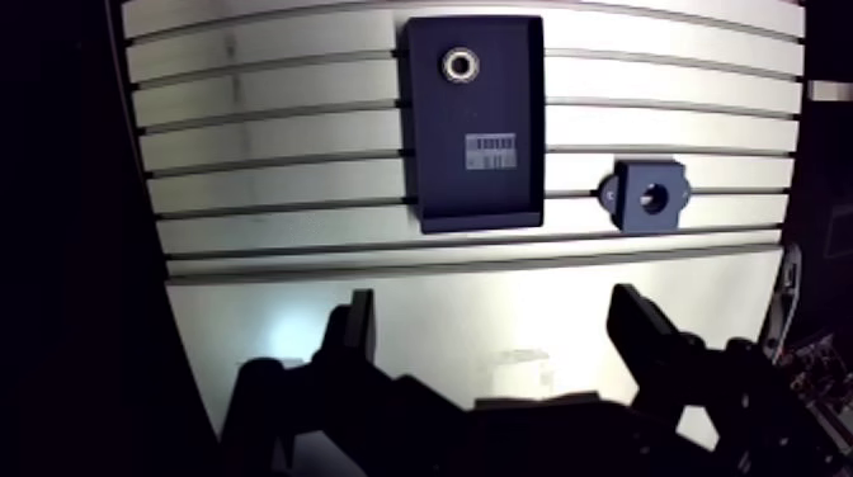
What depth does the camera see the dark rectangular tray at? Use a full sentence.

From the lens, the dark rectangular tray is about 484 mm away.

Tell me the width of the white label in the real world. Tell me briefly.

For the white label, the width is 36 mm.

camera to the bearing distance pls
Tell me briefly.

The depth of the bearing is 438 mm.

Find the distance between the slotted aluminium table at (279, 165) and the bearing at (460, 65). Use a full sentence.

The estimated distance from the bearing to the slotted aluminium table is 206 mm.

